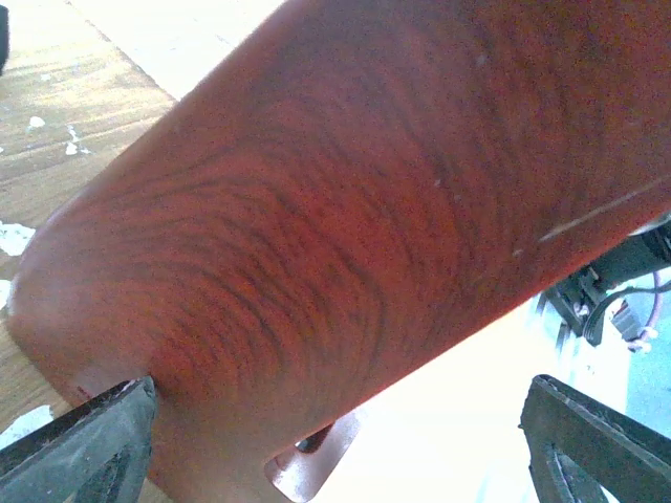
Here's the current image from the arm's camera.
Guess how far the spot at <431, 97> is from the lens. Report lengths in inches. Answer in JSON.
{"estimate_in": 2.4}
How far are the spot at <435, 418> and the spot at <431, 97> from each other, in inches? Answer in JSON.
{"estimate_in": 7.9}
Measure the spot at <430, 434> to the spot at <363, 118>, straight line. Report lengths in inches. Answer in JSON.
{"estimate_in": 7.7}
